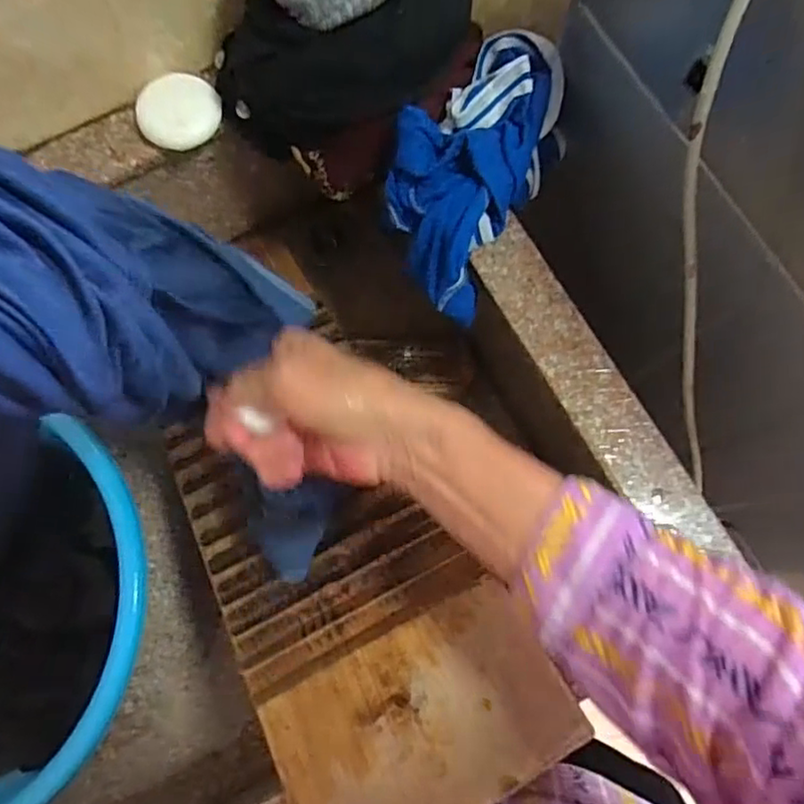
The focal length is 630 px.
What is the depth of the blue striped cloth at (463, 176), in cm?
45.1
